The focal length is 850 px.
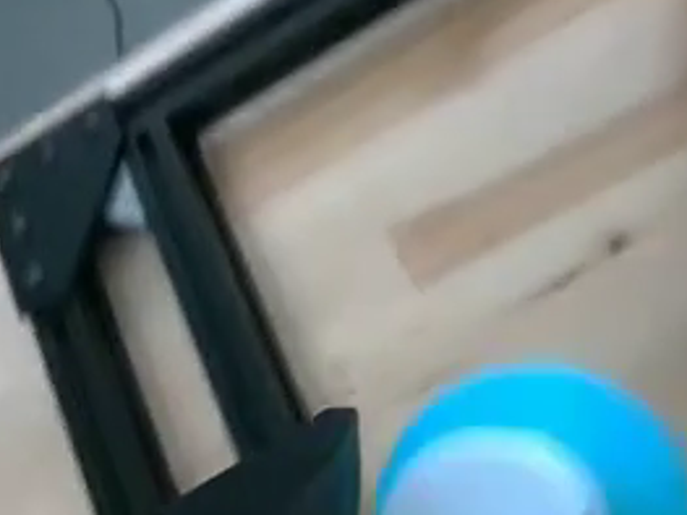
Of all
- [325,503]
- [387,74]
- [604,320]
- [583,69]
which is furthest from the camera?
[387,74]

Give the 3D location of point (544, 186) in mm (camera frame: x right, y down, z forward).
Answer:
(65, -23, 266)

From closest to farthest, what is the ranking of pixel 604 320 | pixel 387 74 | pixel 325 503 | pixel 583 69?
1. pixel 325 503
2. pixel 604 320
3. pixel 583 69
4. pixel 387 74

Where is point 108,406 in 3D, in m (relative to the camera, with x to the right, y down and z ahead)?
(-0.076, 0.050, 0.295)

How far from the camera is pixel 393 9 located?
0.977ft

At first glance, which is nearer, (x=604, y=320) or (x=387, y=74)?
(x=604, y=320)

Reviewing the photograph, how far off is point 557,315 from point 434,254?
0.149 ft

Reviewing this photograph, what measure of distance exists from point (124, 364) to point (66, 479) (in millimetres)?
45

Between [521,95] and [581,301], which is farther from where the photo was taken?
[521,95]

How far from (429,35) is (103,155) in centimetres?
11.9

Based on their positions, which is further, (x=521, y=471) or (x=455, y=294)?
(x=455, y=294)

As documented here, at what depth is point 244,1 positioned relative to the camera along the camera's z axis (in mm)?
310

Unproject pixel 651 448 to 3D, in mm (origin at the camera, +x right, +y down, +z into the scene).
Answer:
(43, 26, 111)

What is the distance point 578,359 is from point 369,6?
0.455 feet

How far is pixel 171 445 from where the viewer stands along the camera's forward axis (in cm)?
29.4

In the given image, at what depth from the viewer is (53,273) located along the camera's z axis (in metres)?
0.310

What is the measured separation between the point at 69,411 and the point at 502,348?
0.147 metres

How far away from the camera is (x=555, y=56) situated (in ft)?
0.900

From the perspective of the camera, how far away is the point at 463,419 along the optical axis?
12.1 centimetres

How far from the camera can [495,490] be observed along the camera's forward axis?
96 mm

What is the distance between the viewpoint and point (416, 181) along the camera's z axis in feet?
0.933

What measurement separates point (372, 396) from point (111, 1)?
138.9cm

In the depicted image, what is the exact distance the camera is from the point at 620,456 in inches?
4.27
